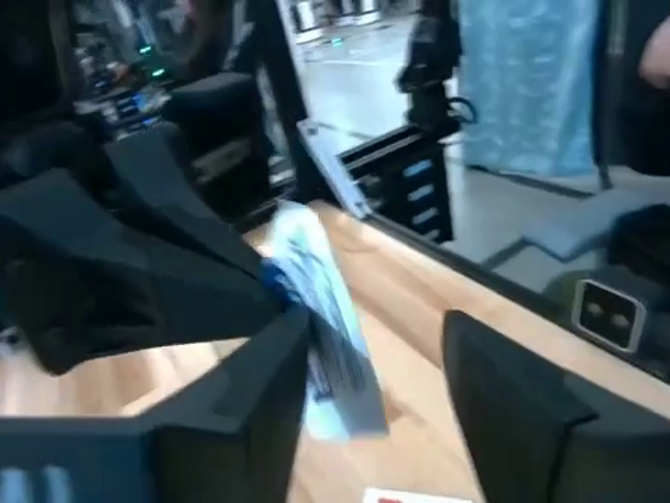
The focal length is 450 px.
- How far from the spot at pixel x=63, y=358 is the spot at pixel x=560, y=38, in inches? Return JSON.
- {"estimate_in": 91.3}
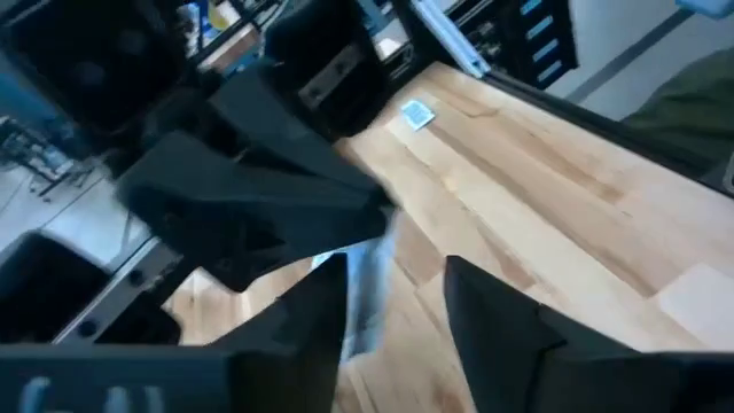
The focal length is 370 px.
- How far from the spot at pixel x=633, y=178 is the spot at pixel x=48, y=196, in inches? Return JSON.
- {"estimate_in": 212.7}
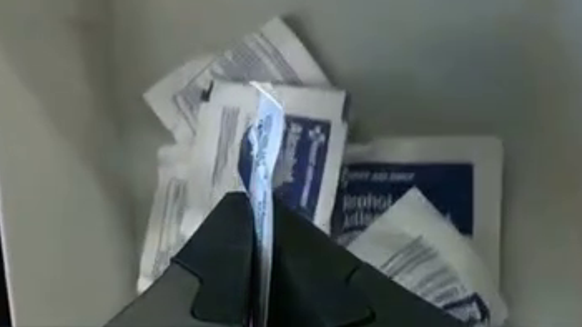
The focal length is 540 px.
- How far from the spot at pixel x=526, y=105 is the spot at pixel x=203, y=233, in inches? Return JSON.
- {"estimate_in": 3.8}
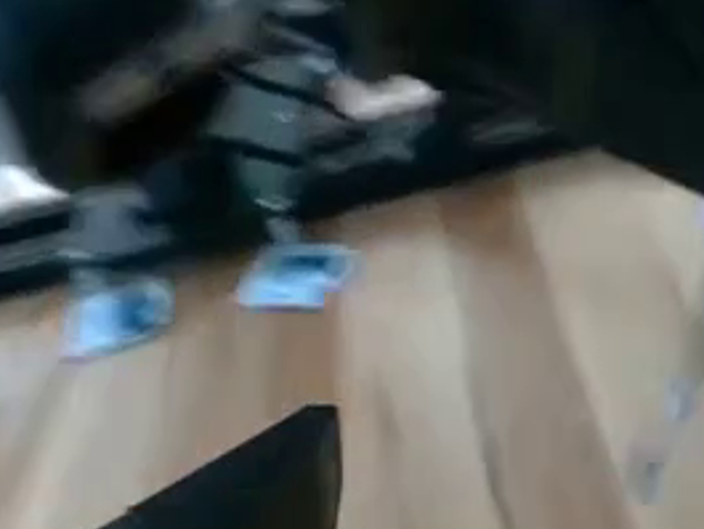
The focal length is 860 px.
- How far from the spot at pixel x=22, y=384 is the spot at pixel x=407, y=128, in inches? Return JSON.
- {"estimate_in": 9.4}
